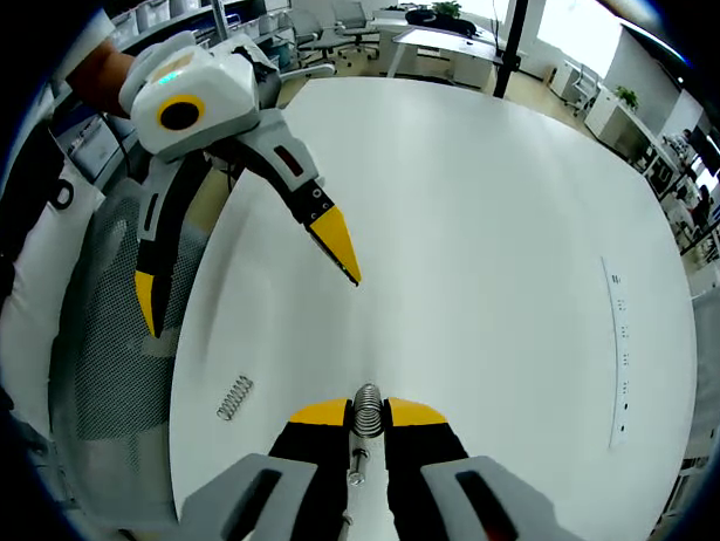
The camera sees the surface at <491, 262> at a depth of 247 mm.
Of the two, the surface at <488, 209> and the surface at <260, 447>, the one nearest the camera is the surface at <260, 447>.
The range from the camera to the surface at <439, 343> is 215 mm.
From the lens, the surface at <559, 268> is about 239 mm away.
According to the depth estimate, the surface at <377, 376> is 205 mm from the camera.
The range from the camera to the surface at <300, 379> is 207 mm.
